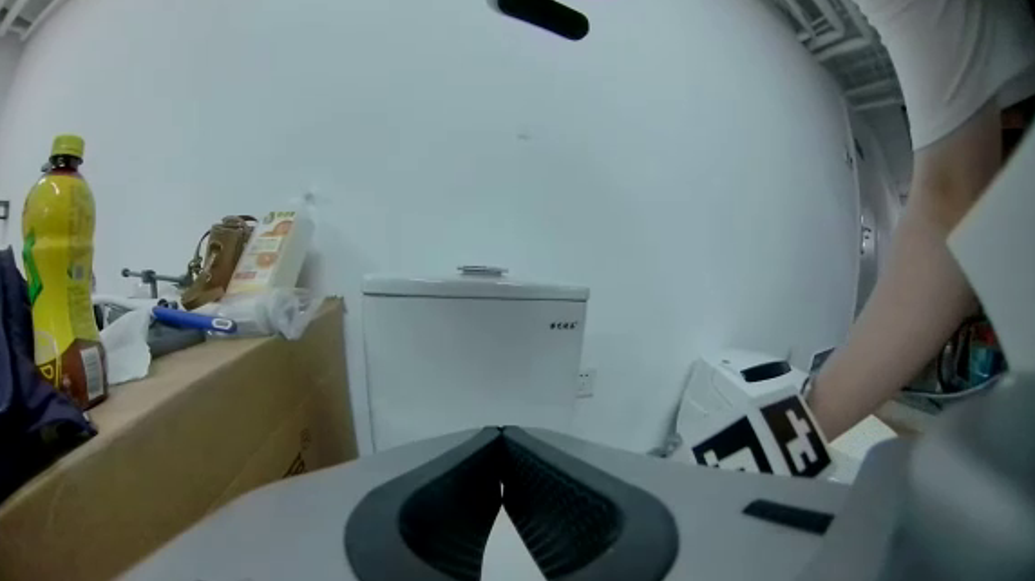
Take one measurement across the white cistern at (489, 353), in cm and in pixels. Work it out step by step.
Real span ≈ 35.2 cm
Opposite edges: (364, 365), (584, 345)
Apparent span = sqrt((584 - 364)^2 + (365 - 345)^2) = 221 px
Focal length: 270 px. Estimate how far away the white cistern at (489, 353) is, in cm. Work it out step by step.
Distance = focal length * real span / apparent span = 270 * 35.2 / 221 = 43.0 cm
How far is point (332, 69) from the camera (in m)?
0.473
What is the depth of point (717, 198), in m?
0.710
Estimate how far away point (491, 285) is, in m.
0.394
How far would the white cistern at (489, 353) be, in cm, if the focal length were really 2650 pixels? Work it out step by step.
Distance = focal length * real span / apparent span = 2650 * 35.2 / 221 = 422.1 cm
